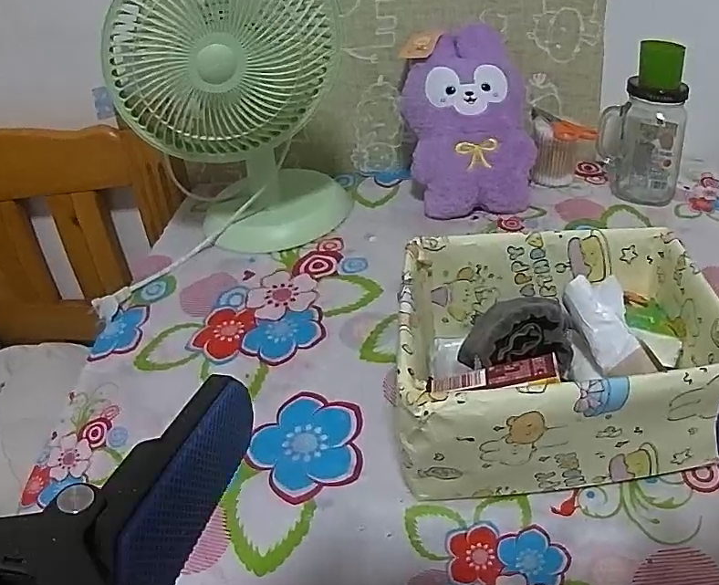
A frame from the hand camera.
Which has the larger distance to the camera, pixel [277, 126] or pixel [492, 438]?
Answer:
Pixel [277, 126]
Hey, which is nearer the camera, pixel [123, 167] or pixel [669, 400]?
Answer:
Pixel [669, 400]
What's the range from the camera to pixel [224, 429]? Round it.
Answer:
11 centimeters
